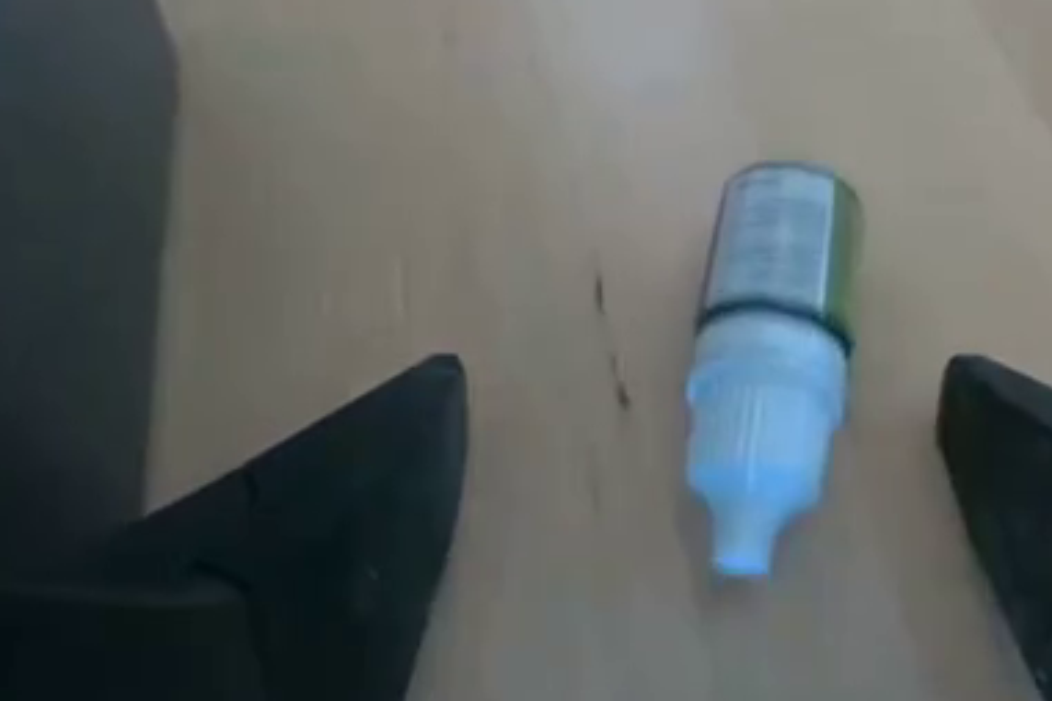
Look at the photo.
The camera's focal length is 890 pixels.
Operator: The small white-capped bottle at 774,318 less wide than 0.04 meters?
Robot: yes
Operator: The small white-capped bottle at 774,318, length end to end? A rough figure will do.
Robot: close to 0.05 meters
Operator: What's the distance from my viewpoint to the small white-capped bottle at 774,318? A rough figure will do.
Robot: 0.10 meters from the camera.
